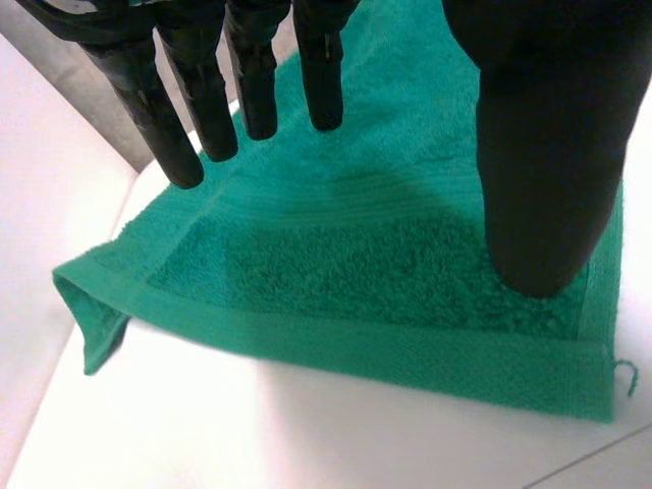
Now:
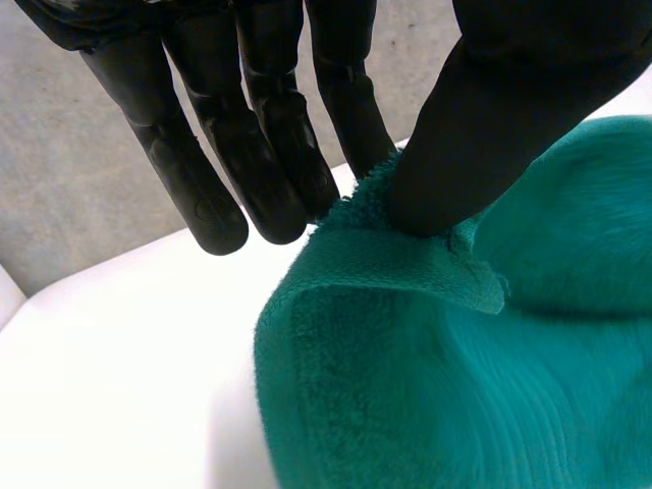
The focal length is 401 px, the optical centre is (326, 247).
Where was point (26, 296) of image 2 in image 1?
[138, 172]
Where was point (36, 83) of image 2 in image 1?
out of view
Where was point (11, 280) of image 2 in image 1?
[119, 155]
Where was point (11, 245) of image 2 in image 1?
[108, 116]
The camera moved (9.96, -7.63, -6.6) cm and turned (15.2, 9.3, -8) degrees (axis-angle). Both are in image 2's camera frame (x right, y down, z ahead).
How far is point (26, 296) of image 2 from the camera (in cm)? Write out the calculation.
In image 1: (138, 172)
Lens distortion: small
Without the rotation = (138, 172) rotated by (-15.2, -9.3, 8) degrees = (63, 245)
Shift in y = 245 - 296 = -51 px
Pixels from centre = 245 - 247 = -2 px
Depth = (focal length * move down - pixels from centre * move ahead) / shift = (401 * (-7.63) - (-2) * (-6.6)) / (-51) = (-3059.63 - 13.2) / (-51) = -3072.83 / (-51) = 60.3 cm
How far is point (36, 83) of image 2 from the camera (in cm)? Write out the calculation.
In image 1: out of view, so can't triangulate
Depth ≈ 51.6 cm
